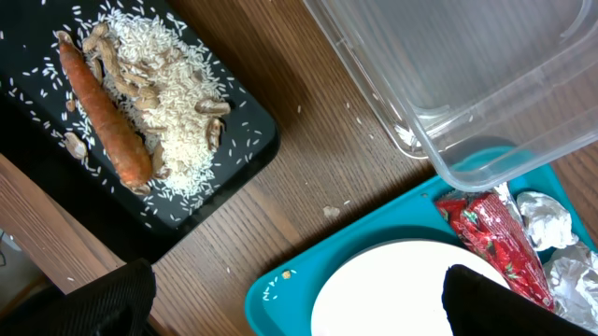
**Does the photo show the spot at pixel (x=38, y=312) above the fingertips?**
No

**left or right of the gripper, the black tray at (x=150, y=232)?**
Left

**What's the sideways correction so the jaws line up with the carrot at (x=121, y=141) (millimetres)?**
143 mm to the left

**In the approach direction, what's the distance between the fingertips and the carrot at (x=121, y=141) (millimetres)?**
157 mm

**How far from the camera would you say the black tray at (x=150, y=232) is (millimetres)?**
296 mm

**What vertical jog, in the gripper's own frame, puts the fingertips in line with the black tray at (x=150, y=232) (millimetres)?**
115 mm down

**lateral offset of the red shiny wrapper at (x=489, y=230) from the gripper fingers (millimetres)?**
151 mm to the right

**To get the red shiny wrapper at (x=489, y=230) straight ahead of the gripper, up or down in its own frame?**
Down

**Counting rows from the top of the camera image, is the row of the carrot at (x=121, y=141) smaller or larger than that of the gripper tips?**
Smaller

